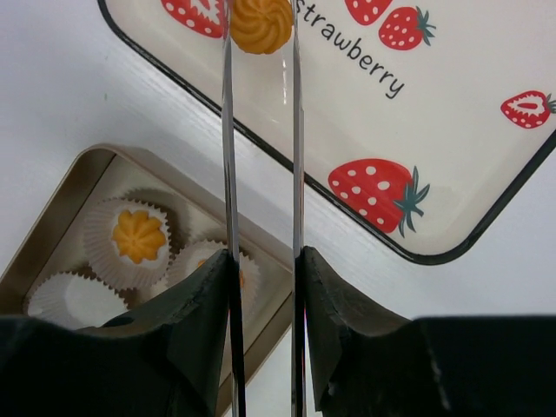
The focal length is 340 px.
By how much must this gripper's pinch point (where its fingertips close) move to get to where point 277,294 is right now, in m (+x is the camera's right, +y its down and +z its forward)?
(0.004, 0.053, 0.147)

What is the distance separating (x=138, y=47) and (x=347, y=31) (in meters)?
0.157

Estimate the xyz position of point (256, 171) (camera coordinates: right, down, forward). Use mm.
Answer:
(-19, -32, 280)

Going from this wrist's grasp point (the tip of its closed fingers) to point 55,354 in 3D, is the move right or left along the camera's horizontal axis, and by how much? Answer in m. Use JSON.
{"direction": "left", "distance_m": 0.020}

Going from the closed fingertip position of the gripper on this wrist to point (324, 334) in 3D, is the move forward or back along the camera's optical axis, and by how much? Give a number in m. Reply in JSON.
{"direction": "back", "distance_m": 0.067}

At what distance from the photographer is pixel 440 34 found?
0.873 feet

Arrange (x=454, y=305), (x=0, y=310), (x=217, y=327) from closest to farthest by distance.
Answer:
1. (x=217, y=327)
2. (x=0, y=310)
3. (x=454, y=305)

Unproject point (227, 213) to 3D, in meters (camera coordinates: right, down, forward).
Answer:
(-0.040, 0.002, 0.266)

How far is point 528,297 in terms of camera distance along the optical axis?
0.304 metres

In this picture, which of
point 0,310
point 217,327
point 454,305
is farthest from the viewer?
point 454,305

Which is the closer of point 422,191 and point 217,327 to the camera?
point 217,327

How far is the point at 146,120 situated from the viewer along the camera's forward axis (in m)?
0.271

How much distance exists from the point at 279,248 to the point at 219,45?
164 millimetres

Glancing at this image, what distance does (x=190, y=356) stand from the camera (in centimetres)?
7.8

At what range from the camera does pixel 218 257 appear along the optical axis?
0.127 metres

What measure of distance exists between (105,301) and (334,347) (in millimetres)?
265

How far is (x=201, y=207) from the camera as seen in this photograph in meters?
0.227

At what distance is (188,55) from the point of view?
262mm

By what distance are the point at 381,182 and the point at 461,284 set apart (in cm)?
11.8

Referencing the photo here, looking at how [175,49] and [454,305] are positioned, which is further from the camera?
[454,305]

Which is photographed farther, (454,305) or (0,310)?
(454,305)

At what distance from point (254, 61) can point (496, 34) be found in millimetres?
191

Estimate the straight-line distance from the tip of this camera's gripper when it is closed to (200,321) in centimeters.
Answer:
6.4

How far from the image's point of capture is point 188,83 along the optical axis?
258 mm

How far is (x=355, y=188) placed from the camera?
11.11 inches

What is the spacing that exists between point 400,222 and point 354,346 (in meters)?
0.253

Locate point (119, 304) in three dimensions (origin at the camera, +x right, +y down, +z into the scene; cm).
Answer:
(-12.8, 7.5, 27.2)
